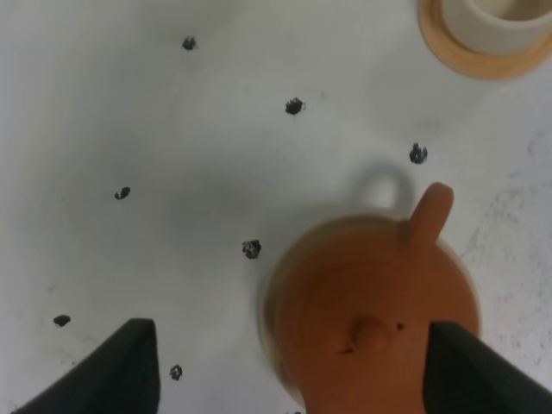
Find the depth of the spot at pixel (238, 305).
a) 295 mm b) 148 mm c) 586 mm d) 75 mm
a)

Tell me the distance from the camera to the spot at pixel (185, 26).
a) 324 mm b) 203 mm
a)

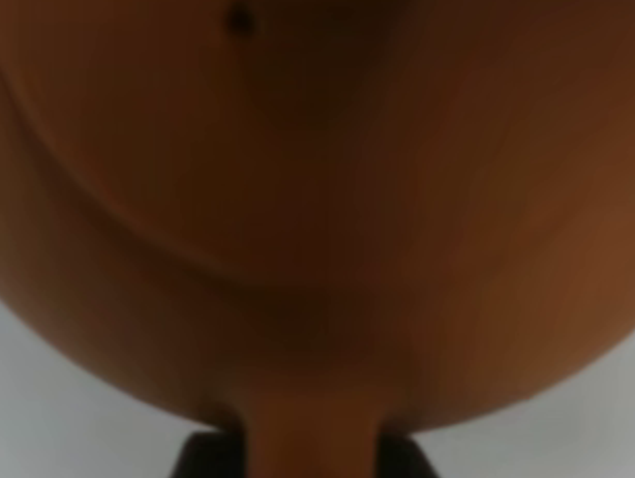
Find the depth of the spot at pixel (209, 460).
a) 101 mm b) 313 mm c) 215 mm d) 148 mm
a)

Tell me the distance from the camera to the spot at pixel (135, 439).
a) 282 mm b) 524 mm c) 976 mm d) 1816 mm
a)

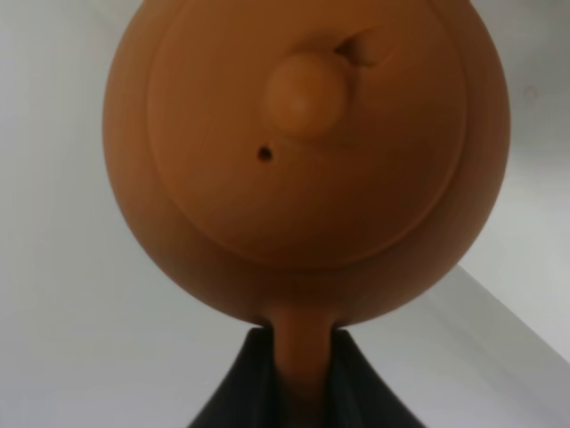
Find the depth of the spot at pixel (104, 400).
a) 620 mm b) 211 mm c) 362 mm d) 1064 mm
c)

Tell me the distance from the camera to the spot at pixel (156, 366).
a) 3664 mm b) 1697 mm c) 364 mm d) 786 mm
c)

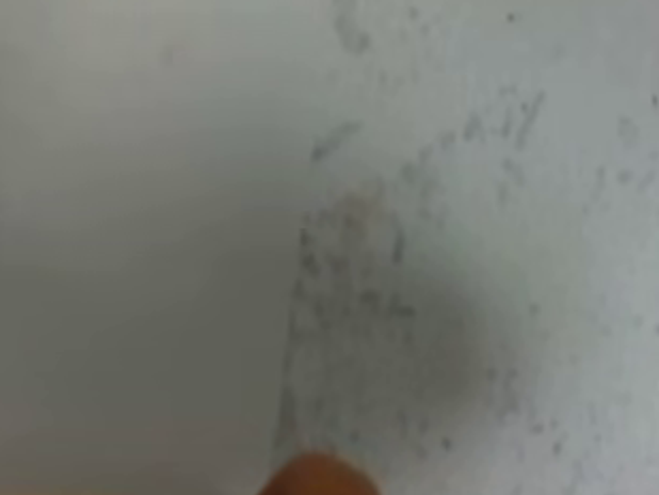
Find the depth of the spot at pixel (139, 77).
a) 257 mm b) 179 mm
b)

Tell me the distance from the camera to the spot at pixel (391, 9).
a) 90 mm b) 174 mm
b)

